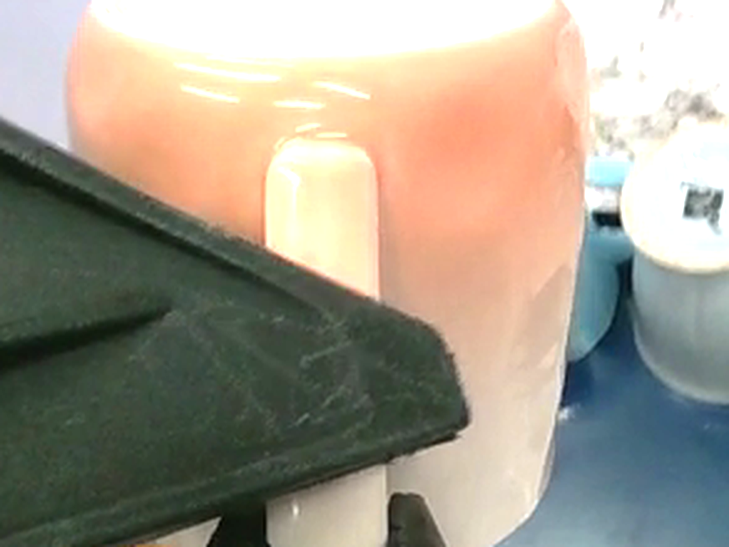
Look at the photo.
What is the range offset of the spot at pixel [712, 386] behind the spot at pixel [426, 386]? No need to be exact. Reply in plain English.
With the spot at pixel [426, 386] set to zero depth, the spot at pixel [712, 386] sits at 30 cm.
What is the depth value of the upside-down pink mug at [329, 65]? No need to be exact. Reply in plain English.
The image puts the upside-down pink mug at [329, 65] at a depth of 13 cm.
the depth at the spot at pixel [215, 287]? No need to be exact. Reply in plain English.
The camera's distance to the spot at pixel [215, 287] comes out to 11 cm.
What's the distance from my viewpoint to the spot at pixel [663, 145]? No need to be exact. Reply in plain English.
In this image, the depth of the spot at pixel [663, 145] is roughly 38 cm.
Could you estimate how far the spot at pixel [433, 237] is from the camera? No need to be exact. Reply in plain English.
From the viewpoint of this photo, the spot at pixel [433, 237] is 13 cm away.
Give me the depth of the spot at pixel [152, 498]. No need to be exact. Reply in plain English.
Along the camera's viewing axis, the spot at pixel [152, 498] is 10 cm out.
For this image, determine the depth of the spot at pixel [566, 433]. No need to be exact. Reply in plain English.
The camera sees the spot at pixel [566, 433] at a depth of 44 cm.
